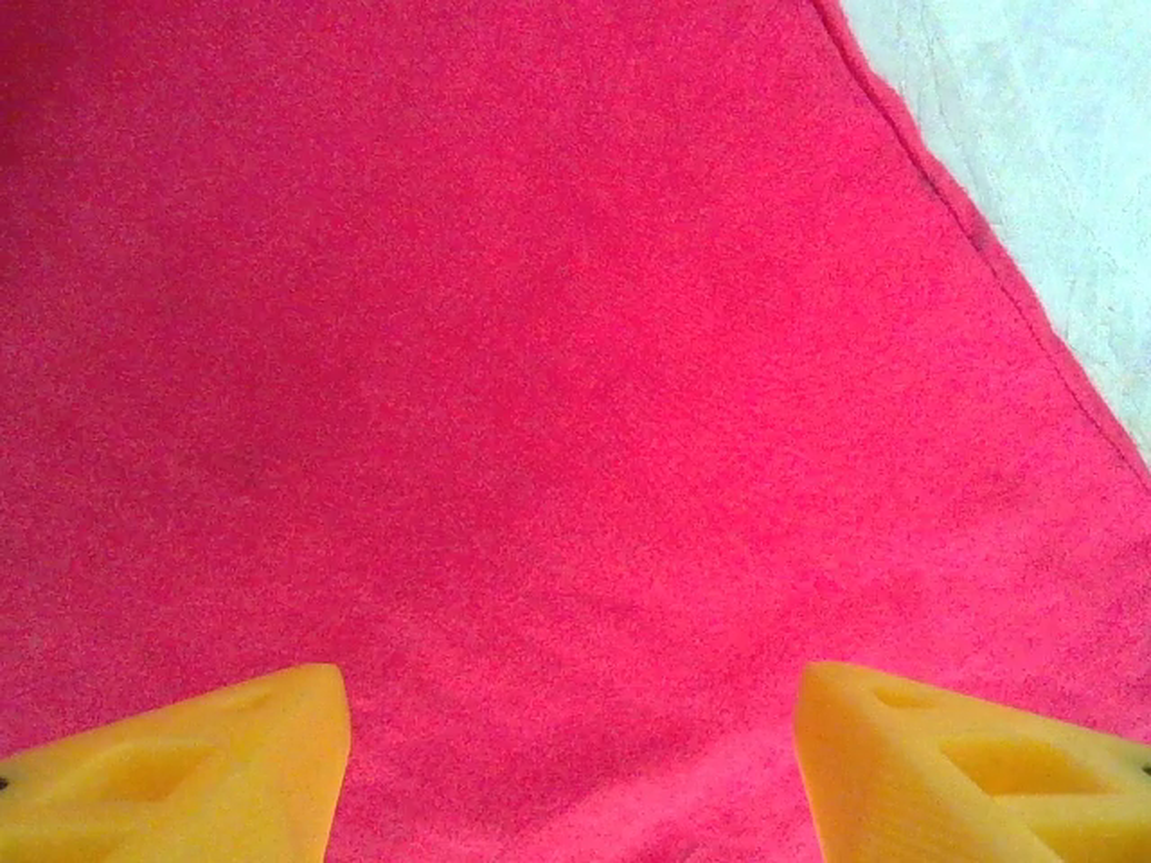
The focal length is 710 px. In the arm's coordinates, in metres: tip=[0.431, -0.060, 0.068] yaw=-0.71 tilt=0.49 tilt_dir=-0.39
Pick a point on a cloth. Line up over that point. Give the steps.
Cloth: pixel (562, 369)
Going straight down, the gripper lands at: (458, 556)
Error right in the picture ≈ 0.021 m
Error up in the picture ≈ 0.034 m
Picture right, in the arm's axes = (cos(yaw), sin(yaw)) = (cos(-0.71), sin(-0.71)) = (0.758, -0.652)
Picture up, in the arm's axes = (-sin(yaw), cos(yaw)) = (0.652, 0.758)
Move = error right × picture right + error up × picture up = 0.021 × (0.758, -0.652) + 0.034 × (0.652, 0.758) = (0.038, 0.012) m
New position = tip + move = (0.431, -0.060) + (0.038, 0.012) = (0.469, -0.048) m
Length of the move = √(0.038² + 0.012²) = 0.040 m
Lined up already (within 0.02 m)? 0.040 ≥ 0.02, so no
